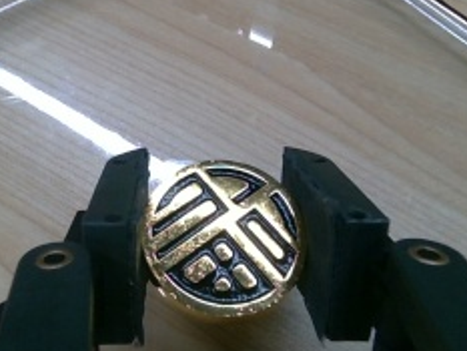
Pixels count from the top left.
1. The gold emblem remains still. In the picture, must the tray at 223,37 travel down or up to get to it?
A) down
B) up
A
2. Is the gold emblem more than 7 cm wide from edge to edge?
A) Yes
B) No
B
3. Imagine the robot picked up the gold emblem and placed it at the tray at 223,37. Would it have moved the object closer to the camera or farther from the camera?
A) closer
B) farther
B
